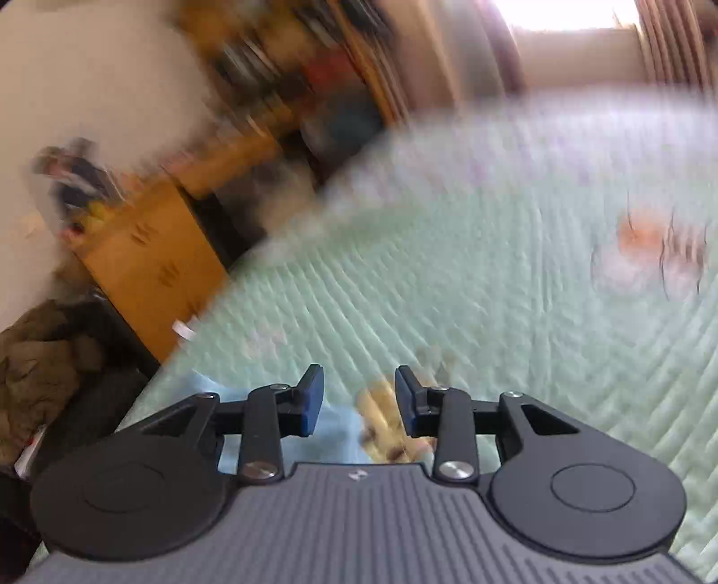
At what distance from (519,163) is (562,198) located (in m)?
0.15

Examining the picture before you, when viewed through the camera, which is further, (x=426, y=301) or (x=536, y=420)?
(x=426, y=301)

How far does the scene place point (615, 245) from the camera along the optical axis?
21.1 cm

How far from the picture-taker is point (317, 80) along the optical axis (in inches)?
62.73

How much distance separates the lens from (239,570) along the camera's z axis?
0.108ft

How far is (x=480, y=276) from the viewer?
28.2cm

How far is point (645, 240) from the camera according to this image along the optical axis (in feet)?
0.64

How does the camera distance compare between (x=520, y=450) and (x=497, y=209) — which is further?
(x=497, y=209)

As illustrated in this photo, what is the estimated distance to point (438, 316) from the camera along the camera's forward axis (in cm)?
27.3

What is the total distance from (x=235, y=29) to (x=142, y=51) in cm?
60.0

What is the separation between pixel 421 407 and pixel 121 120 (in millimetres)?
1751

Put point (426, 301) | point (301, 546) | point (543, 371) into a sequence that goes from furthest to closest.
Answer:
1. point (426, 301)
2. point (543, 371)
3. point (301, 546)

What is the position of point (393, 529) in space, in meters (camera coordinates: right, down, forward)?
(0.005, 0.036, 0.042)

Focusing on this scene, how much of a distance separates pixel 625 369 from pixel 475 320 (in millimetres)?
123

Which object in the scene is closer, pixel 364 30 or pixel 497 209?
pixel 497 209

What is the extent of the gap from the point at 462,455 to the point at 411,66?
1.77m

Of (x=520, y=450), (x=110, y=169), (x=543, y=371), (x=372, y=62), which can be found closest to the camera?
(x=520, y=450)

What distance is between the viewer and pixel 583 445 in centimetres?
5.4

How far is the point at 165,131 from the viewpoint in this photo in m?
1.30

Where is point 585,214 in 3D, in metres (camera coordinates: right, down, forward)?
(0.214, -0.075, 0.260)

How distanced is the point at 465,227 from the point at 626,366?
251 mm

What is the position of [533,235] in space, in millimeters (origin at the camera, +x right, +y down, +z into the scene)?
(163, -55, 283)

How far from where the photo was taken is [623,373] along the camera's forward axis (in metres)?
0.14
